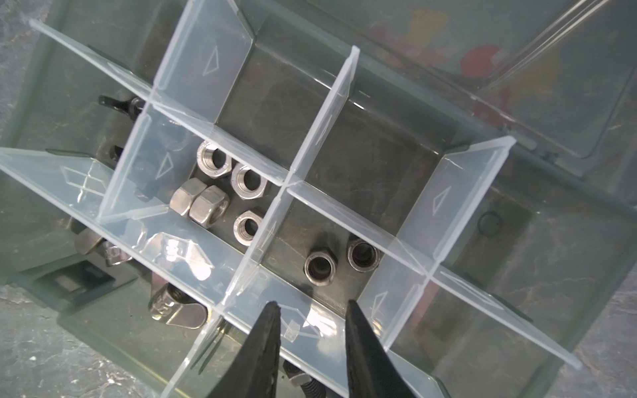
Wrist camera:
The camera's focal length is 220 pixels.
[request] What's the left-right and up-down distance between where the gripper is pointing and the shiny-rimmed nut at (248,220)?
A: 5 centimeters to the left, 0 centimeters up
B: 5 centimeters to the right, 0 centimeters up
[reply] A: 5 centimeters to the left, 0 centimeters up
[request] With respect to the gripper, is the grey organizer box at (224,277) located on the left or on the right?
A: right
B: left
[reply] B: left
[request] How far in the gripper's pointing direction does the shiny-rimmed nut at (248,220) lie beyond the fingertips?
A: 7 centimeters
B: 68 centimeters
C: 32 centimeters
D: 15 centimeters
[reply] A: 7 centimeters
